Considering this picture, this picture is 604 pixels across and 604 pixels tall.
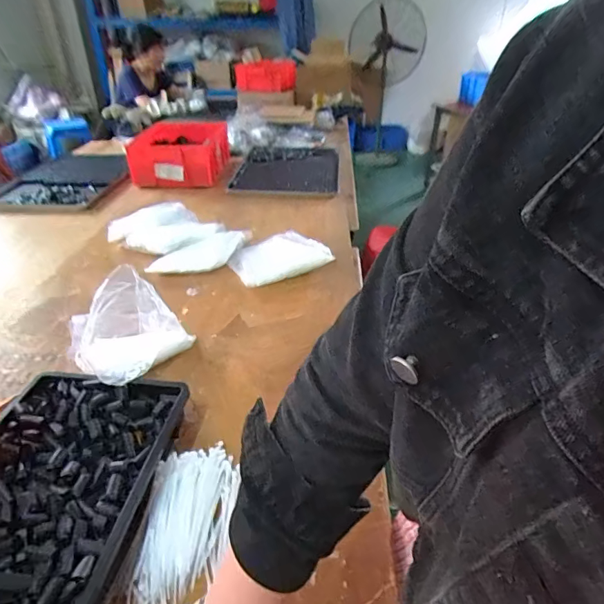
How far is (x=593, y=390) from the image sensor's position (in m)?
0.145

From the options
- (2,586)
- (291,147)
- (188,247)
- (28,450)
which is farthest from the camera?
(291,147)

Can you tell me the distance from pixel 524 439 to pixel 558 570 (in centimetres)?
4.4

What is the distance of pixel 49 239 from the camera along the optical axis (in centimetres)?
140.1

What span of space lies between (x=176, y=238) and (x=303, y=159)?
1118mm

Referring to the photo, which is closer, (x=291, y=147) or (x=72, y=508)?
(x=72, y=508)

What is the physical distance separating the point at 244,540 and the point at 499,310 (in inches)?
10.12

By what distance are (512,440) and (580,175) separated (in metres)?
0.102

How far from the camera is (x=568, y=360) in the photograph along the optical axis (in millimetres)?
157

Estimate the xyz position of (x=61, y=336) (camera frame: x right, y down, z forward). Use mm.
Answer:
(-466, 66, 856)

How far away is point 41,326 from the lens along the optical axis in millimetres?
885

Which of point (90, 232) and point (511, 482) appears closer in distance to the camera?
point (511, 482)

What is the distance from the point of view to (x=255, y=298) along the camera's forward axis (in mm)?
970

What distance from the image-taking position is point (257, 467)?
0.335m

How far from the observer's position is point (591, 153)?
160 millimetres

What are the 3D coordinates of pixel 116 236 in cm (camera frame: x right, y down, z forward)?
(-50.0, -17.6, 119.0)

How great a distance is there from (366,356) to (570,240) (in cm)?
14.3

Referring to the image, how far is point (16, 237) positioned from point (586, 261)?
156.7 cm

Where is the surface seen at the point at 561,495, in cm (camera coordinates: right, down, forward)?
(9.0, 6.7, 15.3)

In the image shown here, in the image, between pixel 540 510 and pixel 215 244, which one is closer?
pixel 540 510

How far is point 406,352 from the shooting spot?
0.219 metres

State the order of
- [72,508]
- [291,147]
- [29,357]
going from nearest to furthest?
[72,508]
[29,357]
[291,147]

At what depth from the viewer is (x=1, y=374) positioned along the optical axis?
770mm
